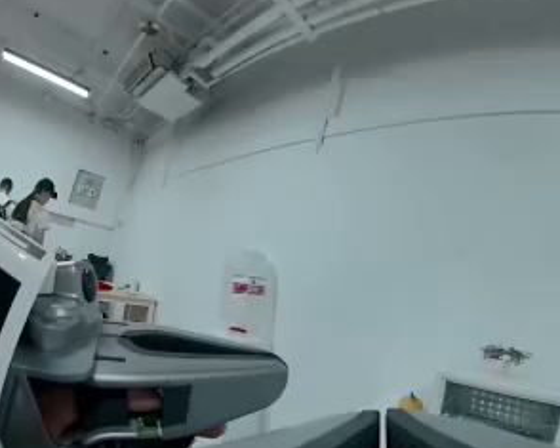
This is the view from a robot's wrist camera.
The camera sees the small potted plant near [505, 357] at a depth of 57 cm.
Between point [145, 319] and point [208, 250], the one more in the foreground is point [208, 250].
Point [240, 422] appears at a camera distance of 145 cm.
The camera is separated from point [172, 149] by 407 cm.
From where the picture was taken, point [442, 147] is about 123 cm away.
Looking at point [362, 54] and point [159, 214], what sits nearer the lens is point [362, 54].
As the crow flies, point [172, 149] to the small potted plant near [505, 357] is 430 cm.
